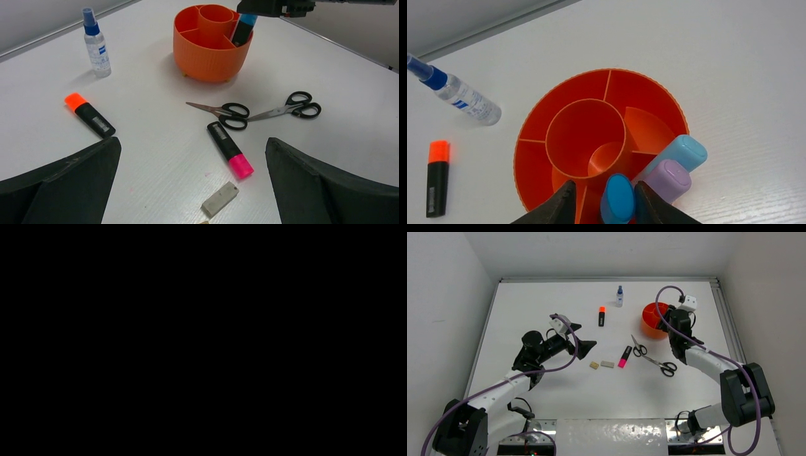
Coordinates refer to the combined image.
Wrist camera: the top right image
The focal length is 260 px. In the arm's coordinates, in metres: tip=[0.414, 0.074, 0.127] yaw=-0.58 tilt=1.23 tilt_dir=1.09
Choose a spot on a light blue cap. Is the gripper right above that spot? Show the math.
Light blue cap: pixel (679, 155)
Where the gripper would land: (643, 215)
Error right in the image: about 0.043 m
Error up in the image: about 0.019 m
Image right, in the arm's axes = (cos(yaw), sin(yaw)) = (cos(-0.58), sin(-0.58)) = (0.836, -0.548)
Image up, in the arm's axes = (-sin(yaw), cos(yaw)) = (0.548, 0.836)
Move = error right * image right + error up * image up = 0.043 * (0.836, -0.548) + 0.019 * (0.548, 0.836) = (0.046, -0.008) m
Goal = tip + move = (0.414, 0.074) + (0.046, -0.008) = (0.460, 0.066) m
Distance to move = sqrt(0.046^2 + (-0.008)^2) = 0.047 m
Lined up (within 0.02 m)? 0.047 >= 0.02, so no
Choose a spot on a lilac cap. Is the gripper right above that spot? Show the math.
Lilac cap: pixel (667, 180)
Where the gripper would land: (643, 215)
Error right in the image: about 0.035 m
Error up in the image: about 0.004 m
Image right, in the arm's axes = (cos(yaw), sin(yaw)) = (cos(-0.58), sin(-0.58)) = (0.836, -0.548)
Image up, in the arm's axes = (-sin(yaw), cos(yaw)) = (0.548, 0.836)
Move = error right * image right + error up * image up = 0.035 * (0.836, -0.548) + 0.004 * (0.548, 0.836) = (0.031, -0.016) m
Goal = tip + move = (0.414, 0.074) + (0.031, -0.016) = (0.445, 0.058) m
Distance to move = sqrt(0.031^2 + (-0.016)^2) = 0.035 m
Lined up (within 0.02 m)? 0.035 >= 0.02, so no
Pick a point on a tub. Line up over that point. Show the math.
Tub: pixel (648, 99)
Where the gripper would land: (643, 215)
Error right in the image: about 0.021 m
Error up in the image: about 0.099 m
Image right, in the arm's axes = (cos(yaw), sin(yaw)) = (cos(-0.58), sin(-0.58)) = (0.836, -0.548)
Image up, in the arm's axes = (-sin(yaw), cos(yaw)) = (0.548, 0.836)
Move = error right * image right + error up * image up = 0.021 * (0.836, -0.548) + 0.099 * (0.548, 0.836) = (0.072, 0.071) m
Goal = tip + move = (0.414, 0.074) + (0.072, 0.071) = (0.486, 0.145) m
Distance to move = sqrt(0.072^2 + 0.071^2) = 0.101 m
Lined up to begin with (within 0.02 m)? 0.101 >= 0.02, so no
